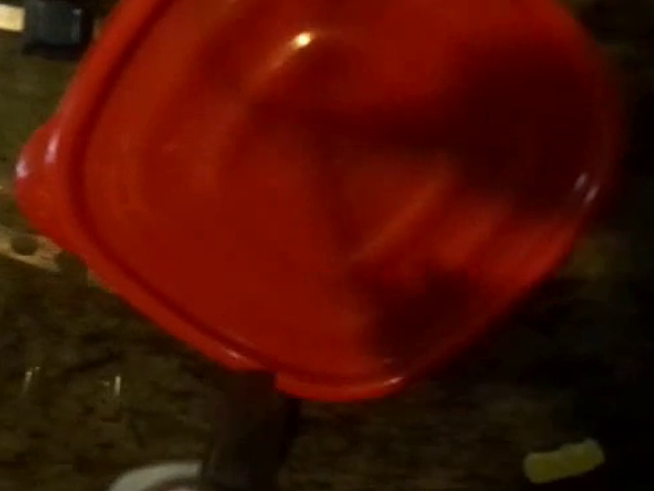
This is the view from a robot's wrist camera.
What's the as-the-crow-flies distance from the surface at column 496, row 393 to the surface at column 311, row 378? Reply in plain English.
About 0.074 meters apart.
I want to know how far the surface at column 634, row 254 is from the camera. Reply in plain English.
Its depth is about 0.332 meters.
Compute the depth of the surface at column 135, row 145 in camera coordinates. Reply in plain English.
Approximately 0.292 meters.
Is the gap between the camera and the surface at column 311, row 378 smaller than 0.1 meters? Write 1 for yes and 0 for no.
0
